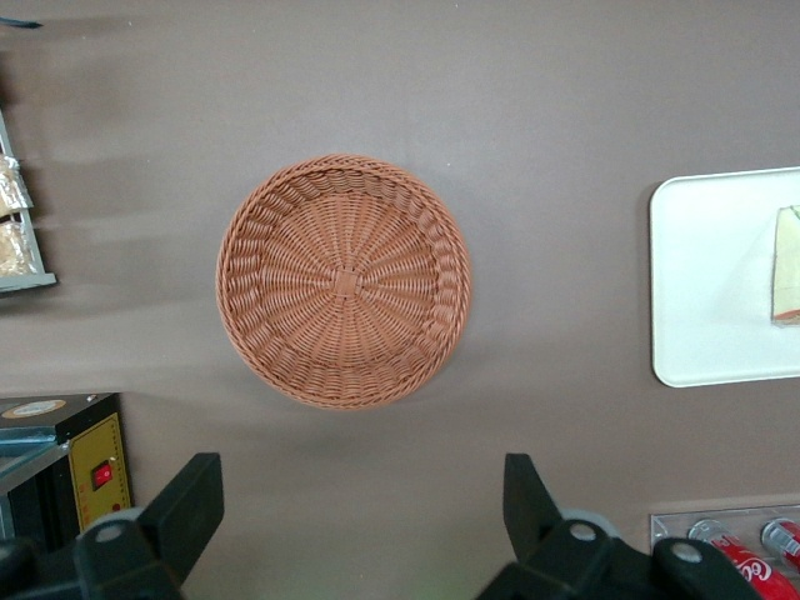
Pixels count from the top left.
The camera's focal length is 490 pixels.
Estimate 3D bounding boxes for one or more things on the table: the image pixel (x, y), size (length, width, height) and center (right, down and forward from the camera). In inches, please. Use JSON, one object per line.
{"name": "round wicker basket", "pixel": [343, 281], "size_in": [11.3, 11.1, 2.1], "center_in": [-2.5, -0.7, 23.0]}

